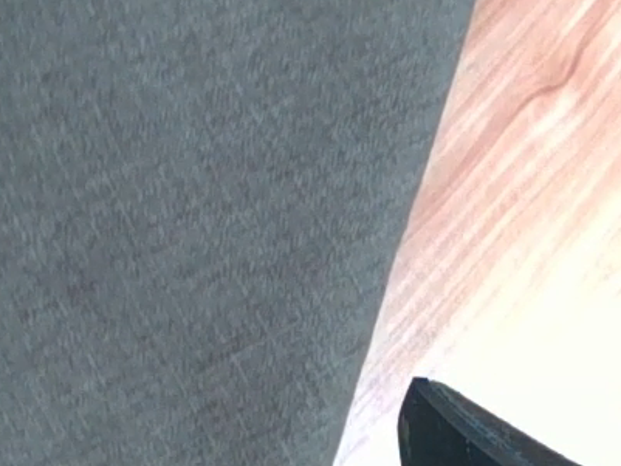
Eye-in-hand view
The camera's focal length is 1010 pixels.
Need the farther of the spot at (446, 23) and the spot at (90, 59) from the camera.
spot at (446, 23)
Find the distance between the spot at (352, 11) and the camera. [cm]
27.4
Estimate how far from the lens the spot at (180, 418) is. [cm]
24.3
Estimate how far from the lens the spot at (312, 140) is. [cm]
26.5
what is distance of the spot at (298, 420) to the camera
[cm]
25.4
